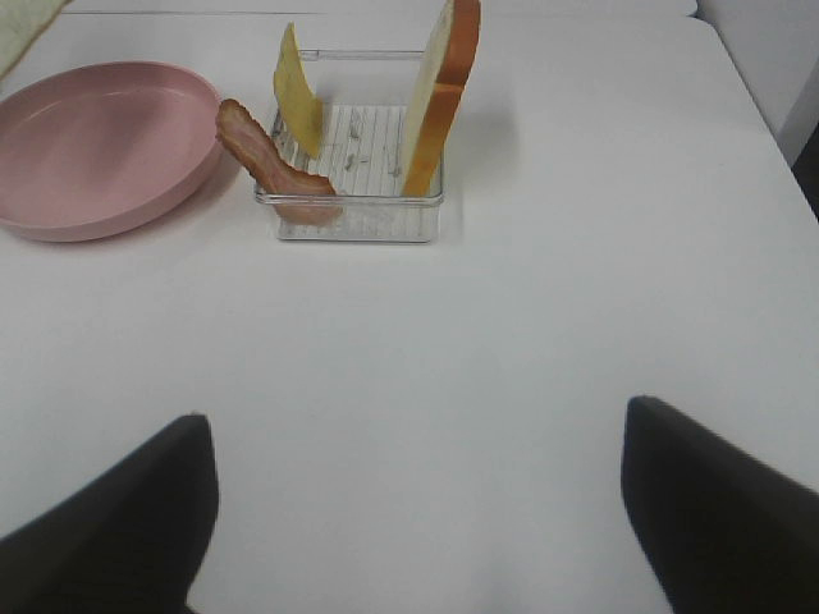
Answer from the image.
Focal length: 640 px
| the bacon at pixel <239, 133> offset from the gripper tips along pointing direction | 340 millimetres |
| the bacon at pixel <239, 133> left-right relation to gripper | left |
